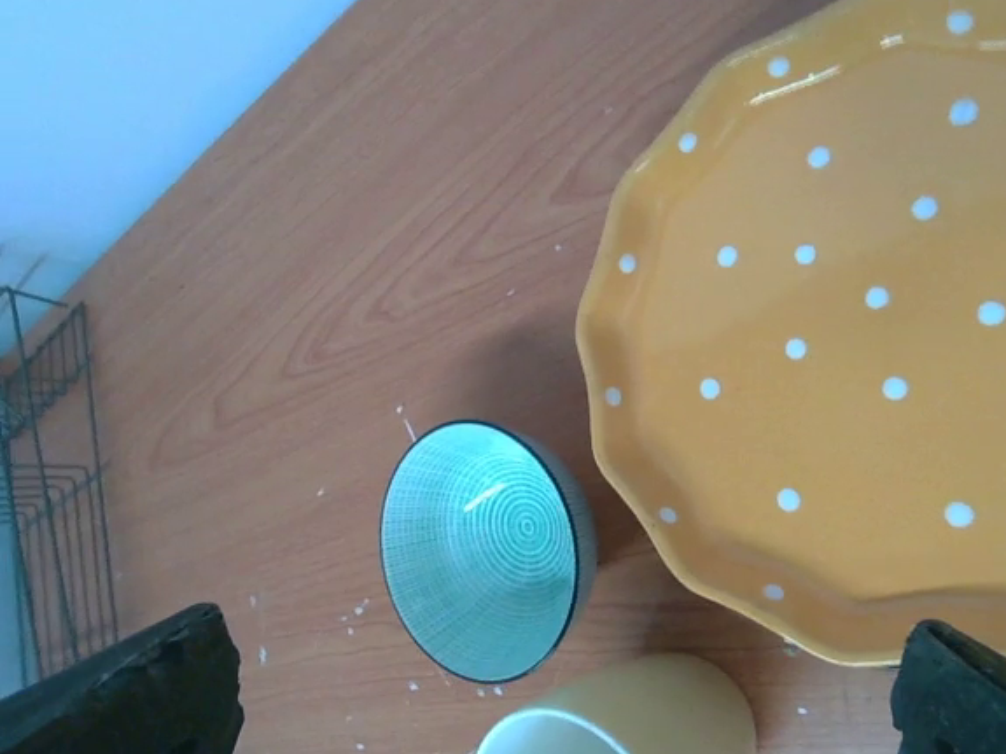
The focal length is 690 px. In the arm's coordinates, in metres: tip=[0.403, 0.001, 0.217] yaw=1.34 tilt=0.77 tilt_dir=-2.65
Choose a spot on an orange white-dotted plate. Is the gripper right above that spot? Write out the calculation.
Orange white-dotted plate: pixel (849, 310)
Spot straight below the gripper: (819, 531)
Gap right in the image ~ 0.011 m
Gap up in the image ~ 0.068 m
Image right, in the arm's axes = (cos(yaw), sin(yaw)) = (cos(1.34), sin(1.34)) = (0.229, 0.973)
Image up, in the arm's axes = (-sin(yaw), cos(yaw)) = (-0.973, 0.229)
Move = gap right * image right + gap up * image up = 0.011 * (0.229, 0.973) + 0.068 * (-0.973, 0.229) = (-0.064, 0.026) m
Goal = tip + move = (0.403, 0.001) + (-0.064, 0.026) = (0.339, 0.027) m
Distance to move = sqrt((-0.064)**2 + 0.026**2) = 0.069 m
Lined up (within 0.02 m)? 0.069 >= 0.02, so no
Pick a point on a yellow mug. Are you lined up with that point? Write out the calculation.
Yellow mug: pixel (642, 744)
Spot straight below the gripper: (819, 531)
Gap right in the image ~ -0.046 m
Gap up in the image ~ -0.064 m
Image right, in the arm's axes = (cos(yaw), sin(yaw)) = (cos(1.34), sin(1.34)) = (0.229, 0.973)
Image up, in the arm's axes = (-sin(yaw), cos(yaw)) = (-0.973, 0.229)
Move = gap right * image right + gap up * image up = -0.046 * (0.229, 0.973) + (-0.064) * (-0.973, 0.229) = (0.052, -0.059) m
Goal = tip + move = (0.403, 0.001) + (0.052, -0.059) = (0.455, -0.058) m
Distance to move = sqrt(0.052**2 + (-0.059)**2) = 0.079 m
Lined up (within 0.02 m)? 0.079 >= 0.02, so no
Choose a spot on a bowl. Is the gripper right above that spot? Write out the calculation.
Bowl: pixel (487, 529)
Spot straight below the gripper: (819, 531)
Gap right in the image ~ -0.171 m
Gap up in the image ~ -0.014 m
Image right, in the arm's axes = (cos(yaw), sin(yaw)) = (cos(1.34), sin(1.34)) = (0.229, 0.973)
Image up, in the arm's axes = (-sin(yaw), cos(yaw)) = (-0.973, 0.229)
Move = gap right * image right + gap up * image up = -0.171 * (0.229, 0.973) + (-0.014) * (-0.973, 0.229) = (-0.026, -0.170) m
Goal = tip + move = (0.403, 0.001) + (-0.026, -0.170) = (0.377, -0.169) m
Distance to move = sqrt((-0.026)**2 + (-0.170)**2) = 0.172 m
Lined up (within 0.02 m)? 0.172 >= 0.02, so no
